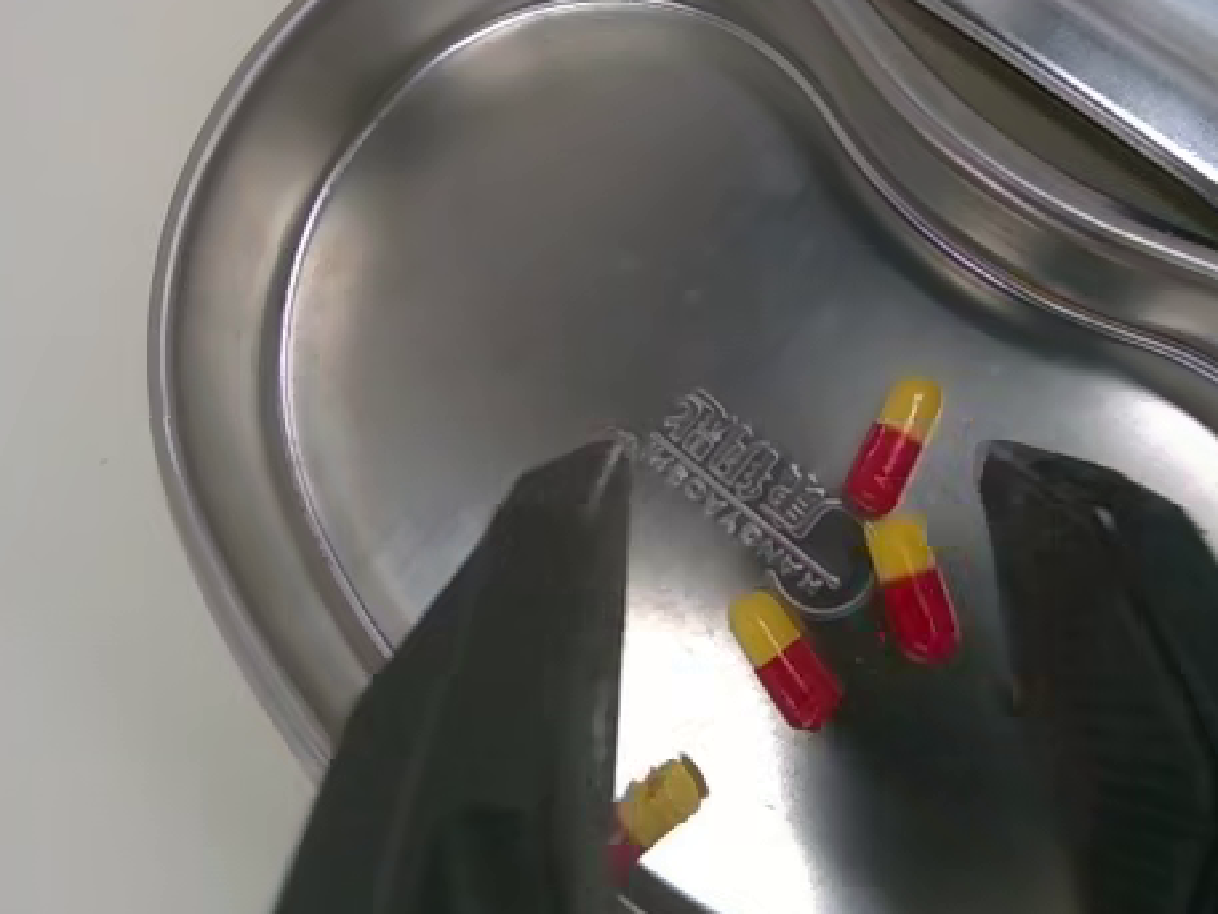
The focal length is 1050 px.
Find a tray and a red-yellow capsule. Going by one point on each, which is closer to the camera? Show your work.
Tray: at (582, 163), depth ≈ 15.8 cm
Red-yellow capsule: at (918, 608), depth ≈ 13.1 cm
Comparison: 13.1 < 15.8
Answer: red-yellow capsule
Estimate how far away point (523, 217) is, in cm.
15.8
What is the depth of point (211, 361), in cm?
15.2
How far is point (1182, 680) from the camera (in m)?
0.06
